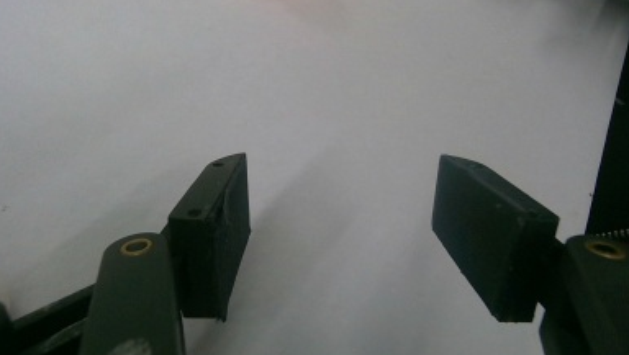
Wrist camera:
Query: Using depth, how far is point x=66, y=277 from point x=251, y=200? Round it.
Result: Approx. 6 cm
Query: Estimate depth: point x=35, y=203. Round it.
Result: Approx. 12 cm
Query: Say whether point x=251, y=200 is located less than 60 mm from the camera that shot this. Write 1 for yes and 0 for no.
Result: 0
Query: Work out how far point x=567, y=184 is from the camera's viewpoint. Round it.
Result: Approx. 19 cm
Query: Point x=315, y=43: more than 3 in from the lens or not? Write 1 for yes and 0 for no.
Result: 1
